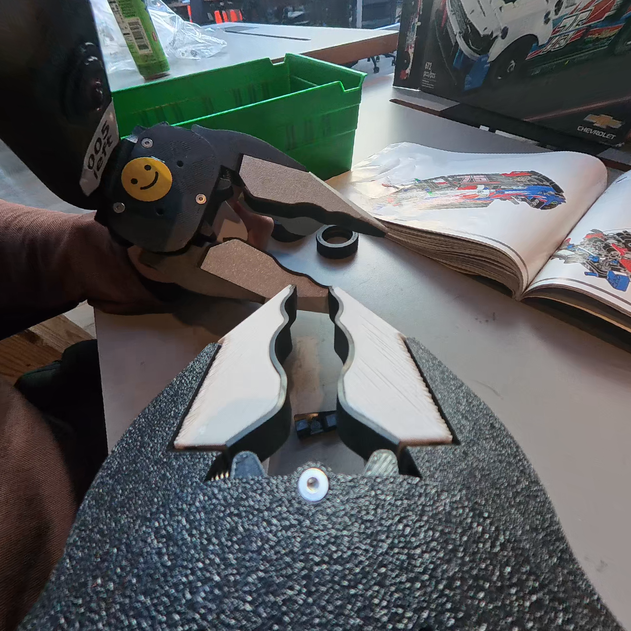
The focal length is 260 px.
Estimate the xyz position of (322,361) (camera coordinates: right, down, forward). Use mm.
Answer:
(5, 34, 198)

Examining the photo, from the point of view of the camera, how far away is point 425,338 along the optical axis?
20.2 cm

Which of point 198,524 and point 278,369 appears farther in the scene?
point 278,369

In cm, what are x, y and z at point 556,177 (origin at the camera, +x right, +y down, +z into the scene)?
(22.8, -13.0, 25.1)

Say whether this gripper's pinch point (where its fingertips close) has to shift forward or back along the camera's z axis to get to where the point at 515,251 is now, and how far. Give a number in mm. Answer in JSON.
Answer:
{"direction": "forward", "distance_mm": 48}

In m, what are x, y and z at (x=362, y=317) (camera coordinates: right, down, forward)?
(0.019, 0.001, 0.109)

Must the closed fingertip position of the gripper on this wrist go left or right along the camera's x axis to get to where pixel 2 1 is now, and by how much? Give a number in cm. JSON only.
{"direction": "left", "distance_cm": 7.6}

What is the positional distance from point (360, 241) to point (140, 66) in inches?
22.78

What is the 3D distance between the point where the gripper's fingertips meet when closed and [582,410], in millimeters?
178

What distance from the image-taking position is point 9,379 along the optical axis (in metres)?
0.684

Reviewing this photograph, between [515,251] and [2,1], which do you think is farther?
[515,251]

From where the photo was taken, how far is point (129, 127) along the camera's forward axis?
361 millimetres

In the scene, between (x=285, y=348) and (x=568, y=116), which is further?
(x=568, y=116)

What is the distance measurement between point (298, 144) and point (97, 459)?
0.388 meters

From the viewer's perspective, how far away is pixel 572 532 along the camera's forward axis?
129 mm

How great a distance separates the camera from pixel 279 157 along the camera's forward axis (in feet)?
0.534

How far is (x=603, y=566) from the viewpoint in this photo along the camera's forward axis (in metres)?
0.121

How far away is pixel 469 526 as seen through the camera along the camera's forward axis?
0.152 ft

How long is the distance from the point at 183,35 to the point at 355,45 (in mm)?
371

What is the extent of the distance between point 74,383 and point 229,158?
32.4cm

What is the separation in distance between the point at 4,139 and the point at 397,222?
0.253m

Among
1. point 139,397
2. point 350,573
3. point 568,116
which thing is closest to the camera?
point 350,573

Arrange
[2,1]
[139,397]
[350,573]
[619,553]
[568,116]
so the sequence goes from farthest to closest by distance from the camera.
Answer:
[568,116]
[139,397]
[619,553]
[2,1]
[350,573]

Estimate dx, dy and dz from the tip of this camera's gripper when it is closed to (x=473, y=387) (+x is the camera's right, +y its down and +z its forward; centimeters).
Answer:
(10.5, 6.2, 2.3)

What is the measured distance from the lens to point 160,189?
0.481 feet

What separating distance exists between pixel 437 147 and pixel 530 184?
0.626 feet

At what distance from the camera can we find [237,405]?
7.2cm
